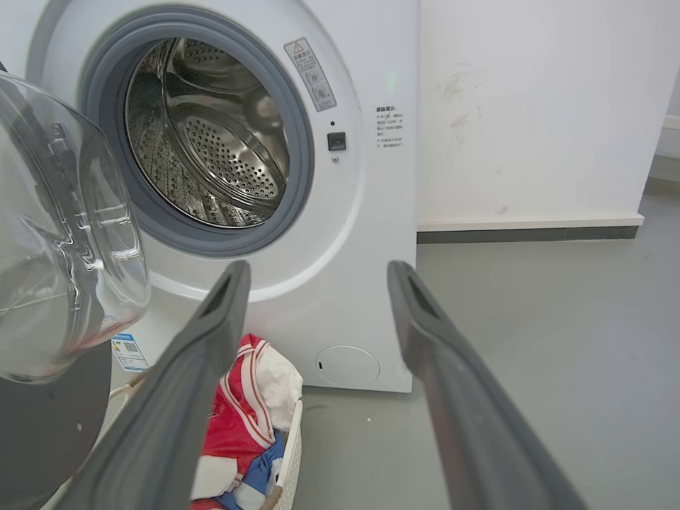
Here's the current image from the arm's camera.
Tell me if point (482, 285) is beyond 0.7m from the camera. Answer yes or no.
Yes
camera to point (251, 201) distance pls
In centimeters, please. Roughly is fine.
Approx. 90cm
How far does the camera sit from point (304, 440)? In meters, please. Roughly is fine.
Approx. 0.61m
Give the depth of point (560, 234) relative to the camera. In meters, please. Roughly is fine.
Approx. 1.08m
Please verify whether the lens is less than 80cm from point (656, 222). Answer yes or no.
No
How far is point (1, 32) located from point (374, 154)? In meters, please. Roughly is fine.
Approx. 0.49m
